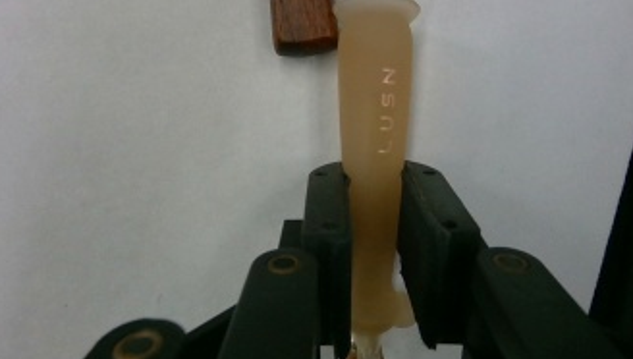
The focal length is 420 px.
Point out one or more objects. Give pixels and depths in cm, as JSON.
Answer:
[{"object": "pale plastic handle", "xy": [375, 118], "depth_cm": 8.5}]

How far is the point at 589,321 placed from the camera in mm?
54

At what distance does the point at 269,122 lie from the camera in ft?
0.369

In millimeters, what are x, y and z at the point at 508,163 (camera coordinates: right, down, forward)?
(51, -4, 109)

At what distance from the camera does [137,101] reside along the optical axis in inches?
4.50

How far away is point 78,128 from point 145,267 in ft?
0.136

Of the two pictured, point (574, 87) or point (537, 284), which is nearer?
point (537, 284)

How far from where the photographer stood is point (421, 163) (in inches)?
4.28

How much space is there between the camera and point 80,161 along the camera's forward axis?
115 millimetres

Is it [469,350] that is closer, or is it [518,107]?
[469,350]

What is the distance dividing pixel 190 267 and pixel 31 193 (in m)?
0.047

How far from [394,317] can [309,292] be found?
0.038 metres

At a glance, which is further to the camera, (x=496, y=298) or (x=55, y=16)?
(x=55, y=16)

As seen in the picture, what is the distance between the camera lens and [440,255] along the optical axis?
7.1 centimetres

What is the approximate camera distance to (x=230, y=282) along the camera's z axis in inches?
4.40

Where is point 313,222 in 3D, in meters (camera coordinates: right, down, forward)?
(0.000, 0.008, 0.075)

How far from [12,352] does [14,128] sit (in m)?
0.059

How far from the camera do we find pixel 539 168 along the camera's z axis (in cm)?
10.8
